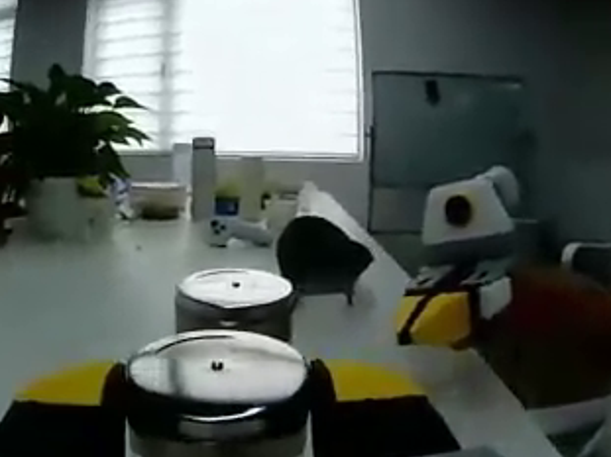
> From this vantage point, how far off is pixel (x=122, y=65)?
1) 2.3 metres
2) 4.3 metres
1
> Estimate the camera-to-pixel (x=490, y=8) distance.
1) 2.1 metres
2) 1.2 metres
1
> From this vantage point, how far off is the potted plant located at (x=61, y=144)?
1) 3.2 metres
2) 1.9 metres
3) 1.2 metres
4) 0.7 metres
4
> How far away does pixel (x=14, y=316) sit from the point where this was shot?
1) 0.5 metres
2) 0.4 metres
2
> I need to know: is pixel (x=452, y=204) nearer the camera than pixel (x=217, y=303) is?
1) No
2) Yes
1
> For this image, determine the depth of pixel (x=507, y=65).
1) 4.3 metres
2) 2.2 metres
2
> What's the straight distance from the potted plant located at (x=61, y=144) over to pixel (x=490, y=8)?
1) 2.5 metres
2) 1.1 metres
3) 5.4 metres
1
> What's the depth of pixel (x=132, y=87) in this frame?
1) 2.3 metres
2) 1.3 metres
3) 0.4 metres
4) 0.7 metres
1
